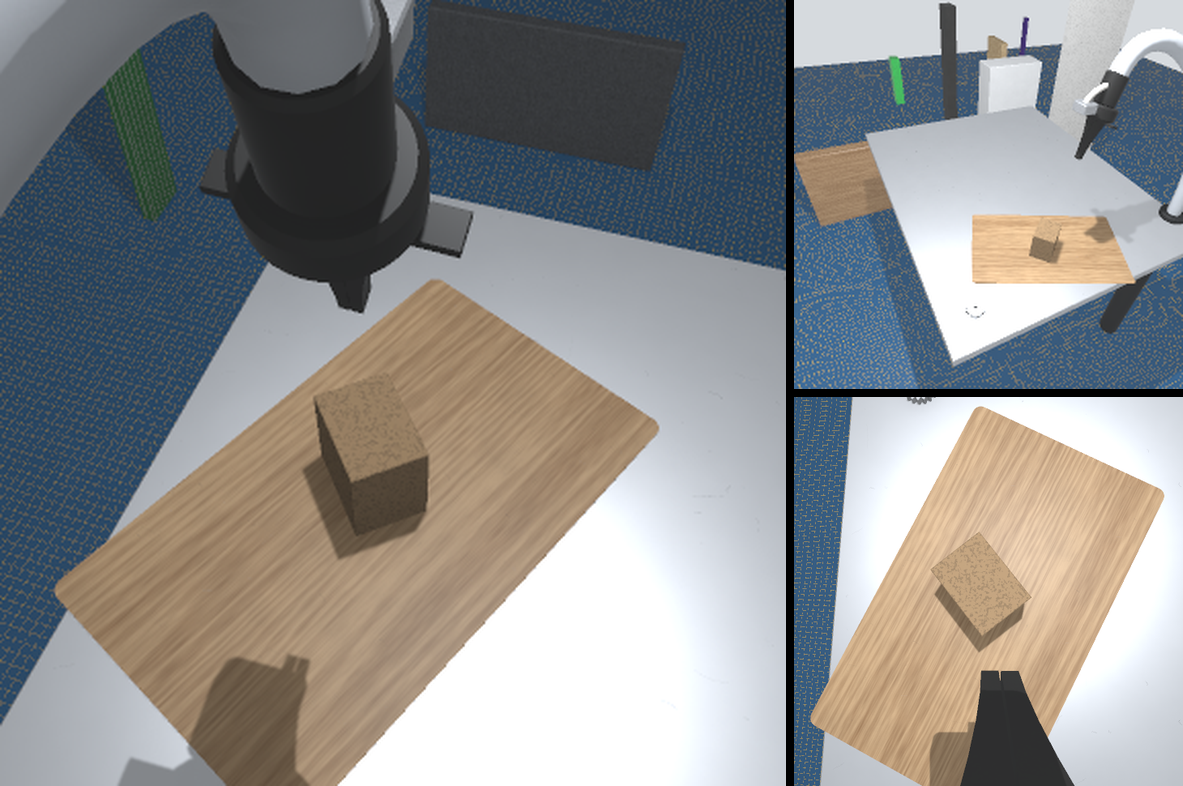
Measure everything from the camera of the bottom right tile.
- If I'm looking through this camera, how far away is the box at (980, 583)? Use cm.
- ~35.5 centimetres.
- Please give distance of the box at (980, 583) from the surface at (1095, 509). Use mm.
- ~200 millimetres.
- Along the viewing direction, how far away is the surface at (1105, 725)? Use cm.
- ~42.7 centimetres.
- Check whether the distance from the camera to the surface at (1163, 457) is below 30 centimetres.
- No.
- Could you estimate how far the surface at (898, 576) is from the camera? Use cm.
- ~44.9 centimetres.
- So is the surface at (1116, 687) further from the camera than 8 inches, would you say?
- Yes.
